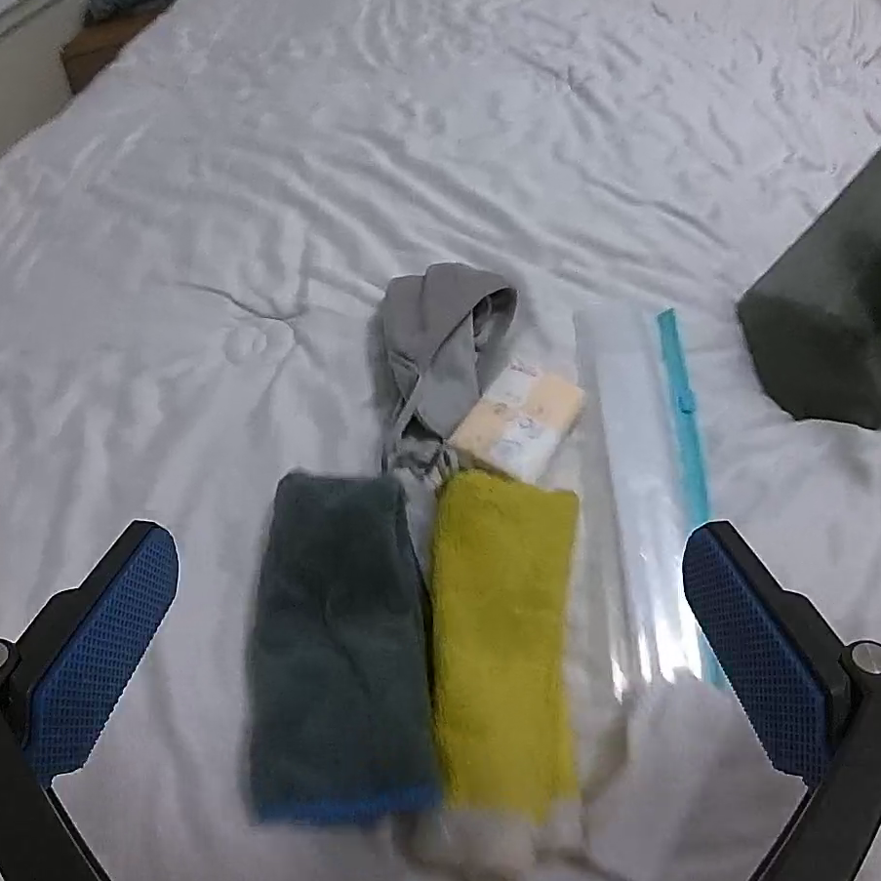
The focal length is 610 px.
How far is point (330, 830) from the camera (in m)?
0.195
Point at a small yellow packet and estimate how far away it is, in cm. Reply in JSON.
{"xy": [519, 421], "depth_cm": 31.8}
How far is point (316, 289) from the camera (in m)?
0.409
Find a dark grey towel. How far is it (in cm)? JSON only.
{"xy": [339, 646], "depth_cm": 23.0}
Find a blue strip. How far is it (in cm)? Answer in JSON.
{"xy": [686, 422], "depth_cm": 33.4}
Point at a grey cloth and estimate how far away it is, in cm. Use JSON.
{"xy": [446, 343], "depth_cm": 33.5}
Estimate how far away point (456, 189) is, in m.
0.487
